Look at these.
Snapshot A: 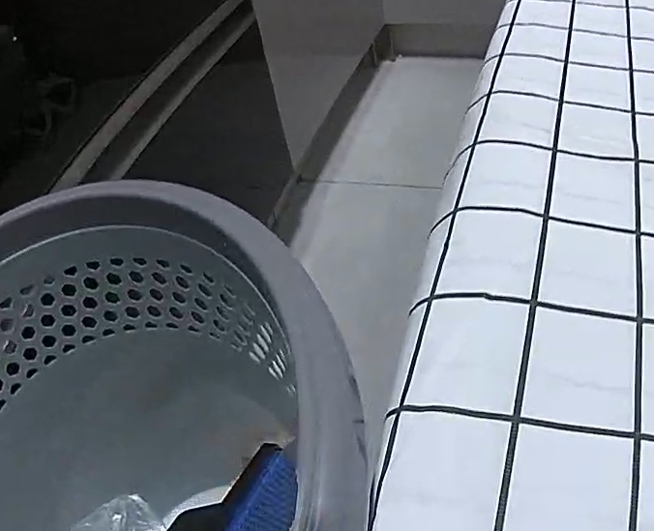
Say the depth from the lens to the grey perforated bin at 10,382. The depth is 30.5 cm.
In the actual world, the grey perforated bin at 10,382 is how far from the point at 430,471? roughly 25.7 cm
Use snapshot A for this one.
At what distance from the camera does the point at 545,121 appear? Depth: 27.6 cm.
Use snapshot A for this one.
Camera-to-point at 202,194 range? 24.3 cm from the camera.
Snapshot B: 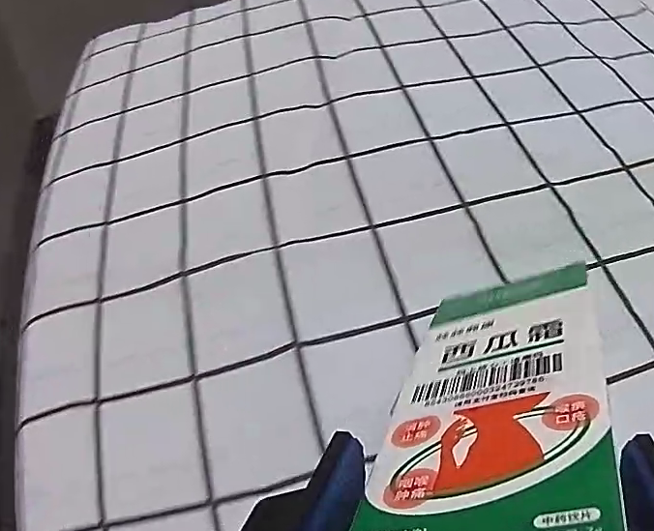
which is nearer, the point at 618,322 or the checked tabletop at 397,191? It's the point at 618,322.
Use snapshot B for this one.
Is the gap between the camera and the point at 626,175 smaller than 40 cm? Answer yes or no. Yes
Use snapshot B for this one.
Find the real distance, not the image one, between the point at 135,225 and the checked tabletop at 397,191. They're about 11.9 cm apart.
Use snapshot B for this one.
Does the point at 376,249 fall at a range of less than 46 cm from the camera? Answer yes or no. Yes
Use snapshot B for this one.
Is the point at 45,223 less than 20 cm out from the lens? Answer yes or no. No
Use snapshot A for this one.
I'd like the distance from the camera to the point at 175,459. Roughly 39.1 cm.
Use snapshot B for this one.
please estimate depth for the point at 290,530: Roughly 8.9 cm.
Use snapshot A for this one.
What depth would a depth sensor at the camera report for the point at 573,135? Roughly 26.5 cm.
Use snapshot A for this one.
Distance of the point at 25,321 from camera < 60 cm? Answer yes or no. Yes
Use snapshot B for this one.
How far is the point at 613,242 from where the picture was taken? 21.3 cm from the camera.
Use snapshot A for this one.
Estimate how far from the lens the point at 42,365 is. Depth: 31.5 cm.
